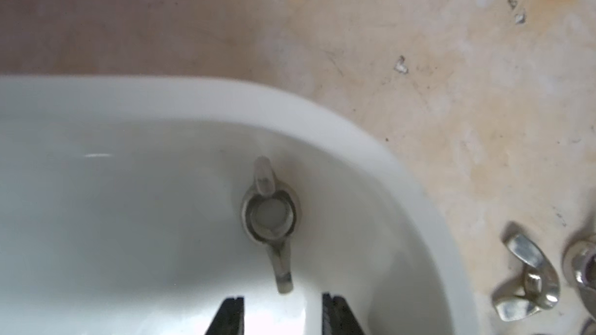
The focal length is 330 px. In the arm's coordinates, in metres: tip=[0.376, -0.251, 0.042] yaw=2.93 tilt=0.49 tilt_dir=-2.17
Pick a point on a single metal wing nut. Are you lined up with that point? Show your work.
Single metal wing nut: pixel (270, 219)
Going straight down, the gripper lands at: (280, 280)
Offset right in the image ~ -0.003 m
Offset up in the image ~ 0.021 m
Image right, in the arm's axes = (cos(yaw), sin(yaw)) = (cos(2.93), sin(2.93)) = (-0.978, 0.210)
Image up, in the arm's axes = (-sin(yaw), cos(yaw)) = (-0.210, -0.978)
Move = offset right * image right + offset up * image up = -0.003 * (-0.978, 0.210) + 0.021 * (-0.210, -0.978) = (-0.001, -0.021) m
New position = tip + move = (0.376, -0.251) + (-0.001, -0.021) = (0.375, -0.272) m
Length of the move = sqrt((-0.001)**2 + (-0.021)**2) = 0.021 m
Lined up (within 0.02 m)? 0.021 >= 0.02, so no
